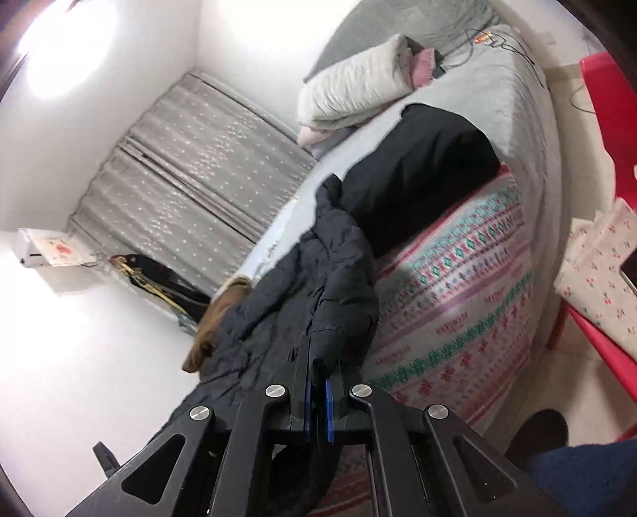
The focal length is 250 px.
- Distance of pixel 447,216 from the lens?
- It's about 30.8 cm away.
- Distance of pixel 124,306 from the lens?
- It's about 180.7 cm away.
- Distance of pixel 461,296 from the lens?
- It's about 23.9 cm away.
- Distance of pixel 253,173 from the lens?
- It's about 285.8 cm away.
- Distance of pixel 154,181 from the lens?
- It's about 229.5 cm away.
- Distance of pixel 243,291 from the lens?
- It's about 98.8 cm away.
